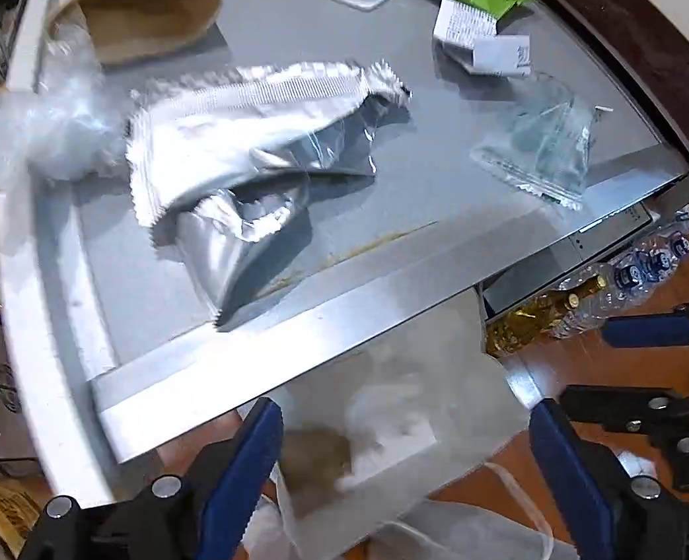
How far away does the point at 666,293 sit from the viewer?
1045 mm

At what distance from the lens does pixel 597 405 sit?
12.8 centimetres

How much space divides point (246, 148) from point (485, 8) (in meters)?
0.18

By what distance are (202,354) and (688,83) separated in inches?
12.09

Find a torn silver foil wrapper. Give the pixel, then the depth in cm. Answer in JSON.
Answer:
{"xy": [249, 152], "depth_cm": 12.7}

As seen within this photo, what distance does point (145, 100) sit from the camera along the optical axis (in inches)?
5.45

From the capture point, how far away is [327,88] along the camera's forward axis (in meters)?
0.14

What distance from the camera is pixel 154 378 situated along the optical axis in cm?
11.0

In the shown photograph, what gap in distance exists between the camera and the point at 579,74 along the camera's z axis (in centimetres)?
22.0

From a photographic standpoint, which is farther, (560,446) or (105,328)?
(105,328)

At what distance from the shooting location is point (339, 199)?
0.483 ft

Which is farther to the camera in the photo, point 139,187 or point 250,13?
point 250,13

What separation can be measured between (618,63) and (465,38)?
14.5 cm

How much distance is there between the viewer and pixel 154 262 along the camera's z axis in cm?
12.8

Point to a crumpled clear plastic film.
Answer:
(31,127)

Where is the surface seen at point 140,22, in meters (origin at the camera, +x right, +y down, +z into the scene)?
(-0.099, -0.119, 0.143)

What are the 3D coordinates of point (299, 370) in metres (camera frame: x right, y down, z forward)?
(-0.014, 0.026, 0.117)

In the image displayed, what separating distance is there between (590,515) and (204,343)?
111mm

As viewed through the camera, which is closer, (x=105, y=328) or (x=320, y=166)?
(x=105, y=328)
